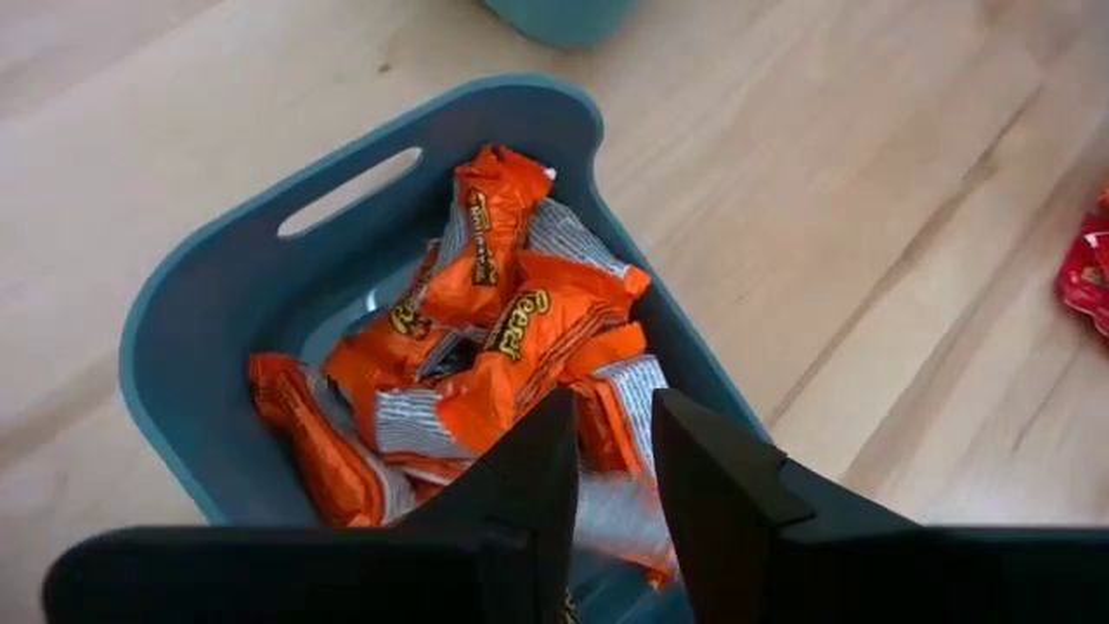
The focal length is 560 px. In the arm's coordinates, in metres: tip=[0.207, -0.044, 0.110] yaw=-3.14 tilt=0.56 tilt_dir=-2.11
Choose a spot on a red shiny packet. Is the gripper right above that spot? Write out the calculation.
Red shiny packet: pixel (1083, 286)
Spot straight below the gripper: (489, 401)
Error right in the picture ≈ 0.340 m
Error up in the picture ≈ 0.062 m
Picture right, in the arm's axes = (cos(yaw), sin(yaw)) = (cos(-3.14), sin(-3.14)) = (-1.000, -0.002)
Picture up, in the arm's axes = (-sin(yaw), cos(yaw)) = (0.002, -1.000)
Move = error right × picture right + error up × picture up = 0.340 × (-1.000, -0.002) + 0.062 × (0.002, -1.000) = (-0.340, -0.063) m
Target = tip + move = (0.207, -0.044) + (-0.340, -0.063) = (-0.133, -0.107) m
Distance to move = √((-0.340)² + (-0.063)²) = 0.346 m
Lined up (within 0.02 m)? 0.346 ≥ 0.02, so no
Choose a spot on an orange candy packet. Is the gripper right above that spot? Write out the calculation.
Orange candy packet: pixel (503, 184)
Spot straight below the gripper: (489, 401)
Error right in the picture ≈ -0.005 m, after correcting for the viewing angle (in raw pixels, the point is right of the landing spot)
Error up in the picture ≈ 0.074 m
Picture right, in the arm's axes = (cos(yaw), sin(yaw)) = (cos(-3.14), sin(-3.14)) = (-1.000, -0.002)
Picture up, in the arm's axes = (-sin(yaw), cos(yaw)) = (0.002, -1.000)
Move = error right × picture right + error up × picture up = -0.005 × (-1.000, -0.002) + 0.074 × (0.002, -1.000) = (0.005, -0.074) m
Target = tip + move = (0.207, -0.044) + (0.005, -0.074) = (0.212, -0.118) m
Distance to move = √(0.005² + (-0.074)²) = 0.074 m
Lined up (within 0.02 m)? 0.074 ≥ 0.02, so no
